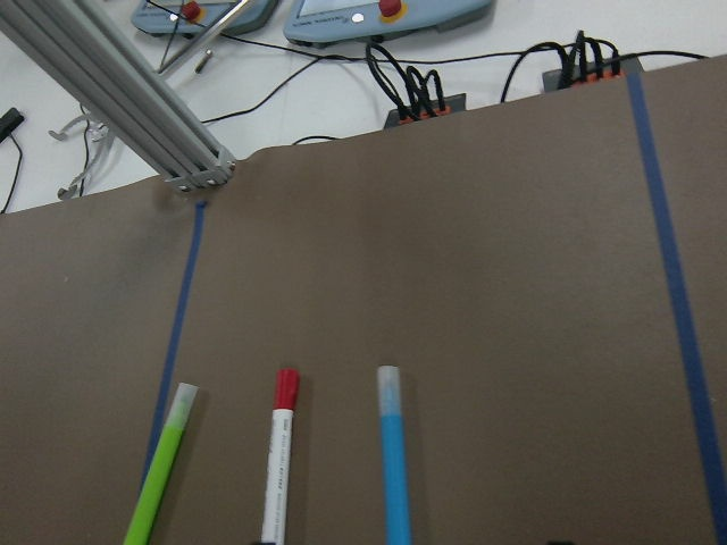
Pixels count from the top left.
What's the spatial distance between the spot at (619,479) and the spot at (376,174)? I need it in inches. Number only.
11.6
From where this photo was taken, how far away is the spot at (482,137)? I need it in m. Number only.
0.439
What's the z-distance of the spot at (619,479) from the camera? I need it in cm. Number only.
31.0
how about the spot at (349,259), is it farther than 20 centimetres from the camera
Yep
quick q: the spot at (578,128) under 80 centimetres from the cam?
Yep
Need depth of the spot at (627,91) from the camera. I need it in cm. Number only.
40.9
